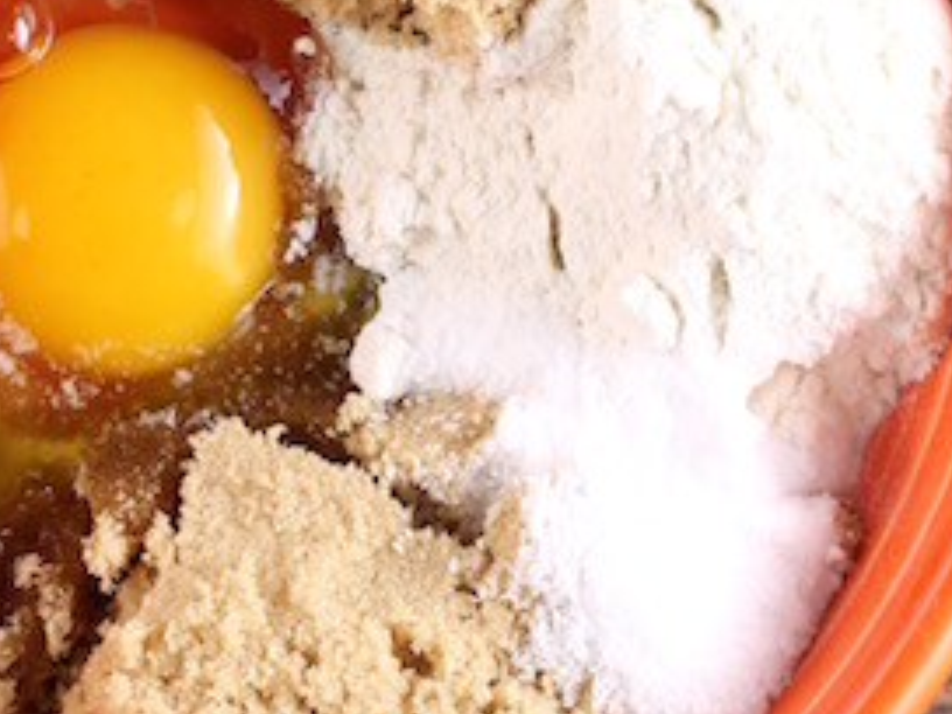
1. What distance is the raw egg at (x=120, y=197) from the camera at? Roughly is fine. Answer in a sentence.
The estimated depth of the raw egg at (x=120, y=197) from the camera is 471 millimeters.
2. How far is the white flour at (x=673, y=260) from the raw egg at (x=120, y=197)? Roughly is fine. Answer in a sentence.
A straight line from the white flour at (x=673, y=260) to the raw egg at (x=120, y=197) would be 54 millimeters long.
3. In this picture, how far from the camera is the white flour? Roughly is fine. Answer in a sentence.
Measured from the camera, the white flour is 457 millimeters away.
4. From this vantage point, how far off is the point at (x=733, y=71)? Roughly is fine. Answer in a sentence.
The point at (x=733, y=71) sits 455 millimeters from the camera.
